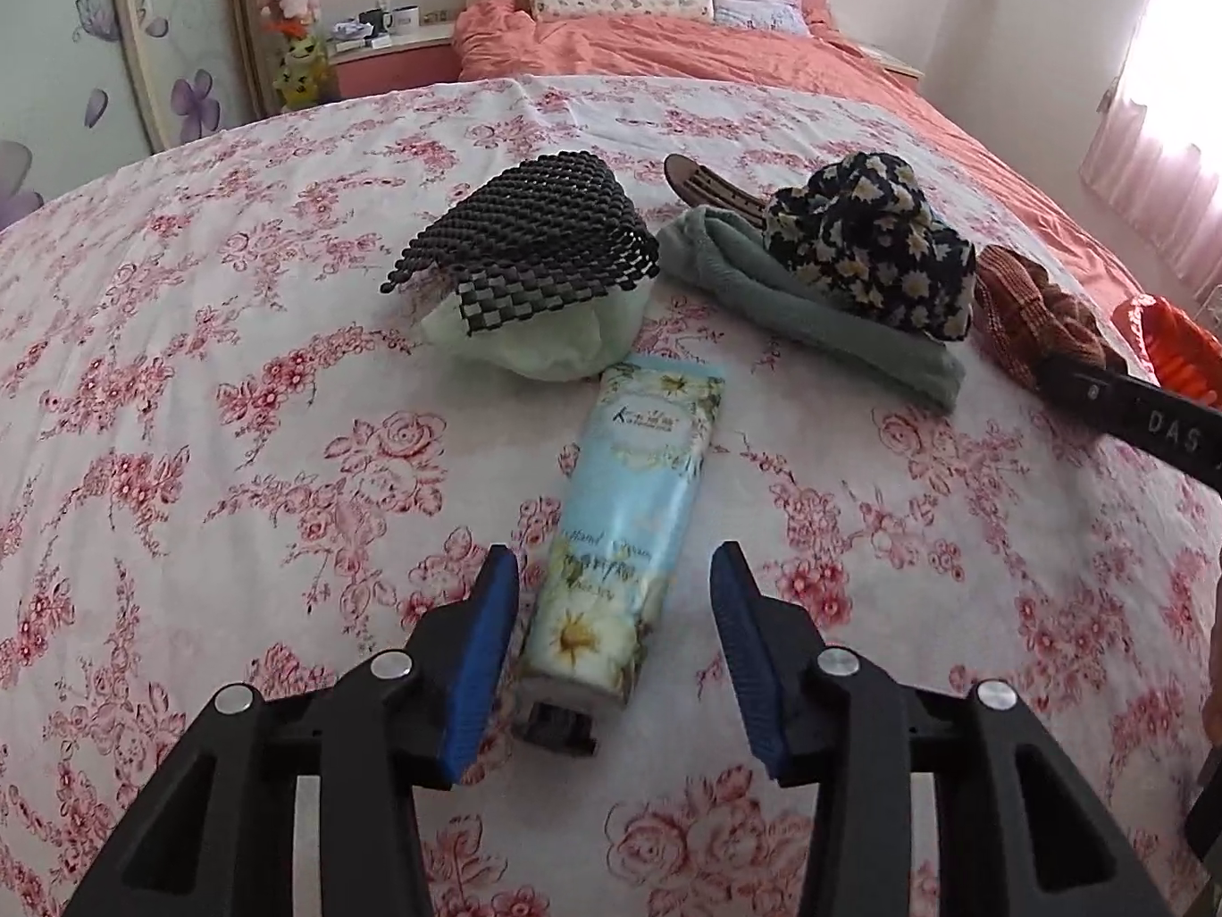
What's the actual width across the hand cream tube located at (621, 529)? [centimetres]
Roughly 2.7 cm.
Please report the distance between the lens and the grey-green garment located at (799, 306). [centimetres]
Roughly 17.0 cm.
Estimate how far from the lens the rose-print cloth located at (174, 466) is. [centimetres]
Roughly 13.3 cm.
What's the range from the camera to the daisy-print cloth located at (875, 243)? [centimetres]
Roughly 14.9 cm.
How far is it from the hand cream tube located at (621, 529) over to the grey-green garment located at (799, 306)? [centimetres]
Roughly 9.9 cm.
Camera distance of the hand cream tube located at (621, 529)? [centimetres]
Roughly 11.9 cm.
